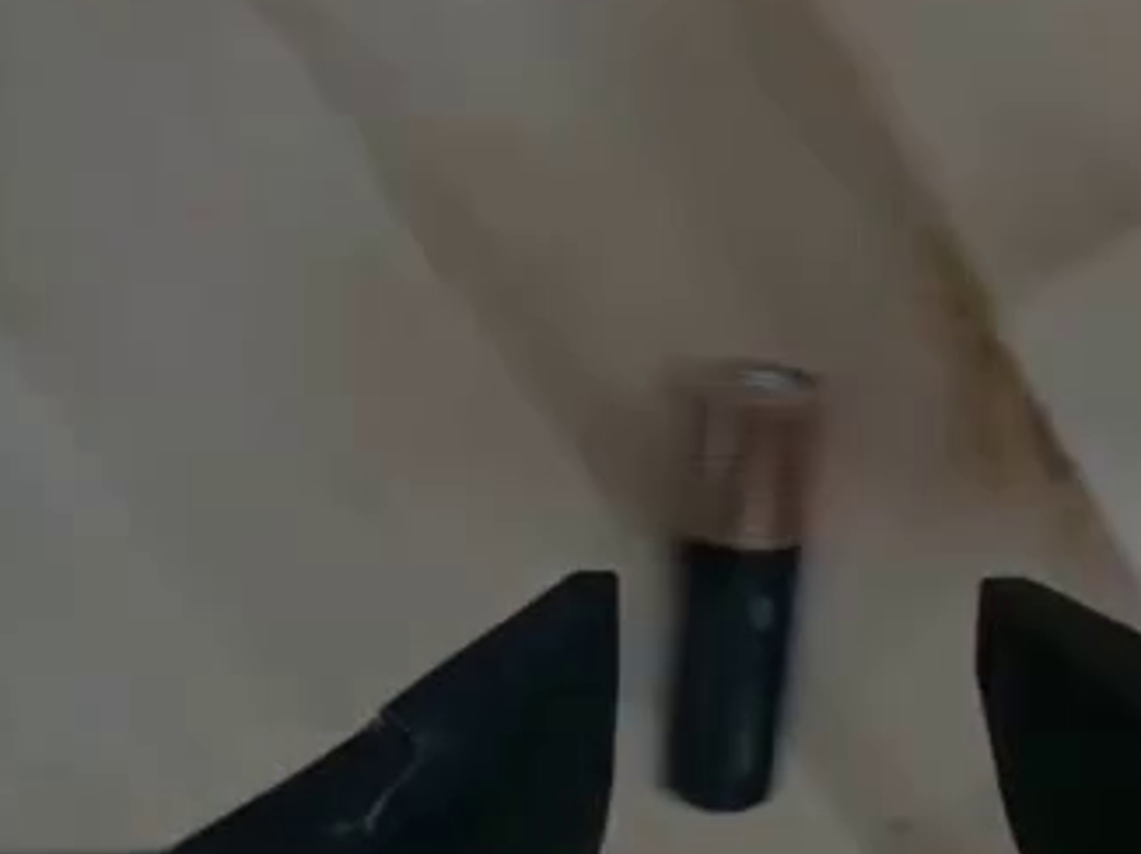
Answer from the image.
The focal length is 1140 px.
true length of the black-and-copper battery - 0.053 metres
